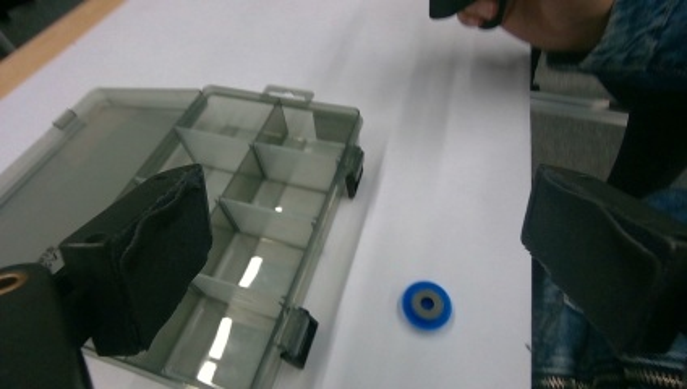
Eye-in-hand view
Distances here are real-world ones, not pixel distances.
measured distance the spot at pixel x=303, y=138 to the spot at pixel x=146, y=111 = 15 cm.
the spot at pixel x=370, y=240 z distance from camera = 24 cm.
the spot at pixel x=146, y=111 observed depth = 32 cm.
the spot at pixel x=540, y=214/the spot at pixel x=271, y=34 farther from lens = The spot at pixel x=271, y=34.
true distance the spot at pixel x=370, y=240 to the spot at pixel x=185, y=96 = 20 cm.
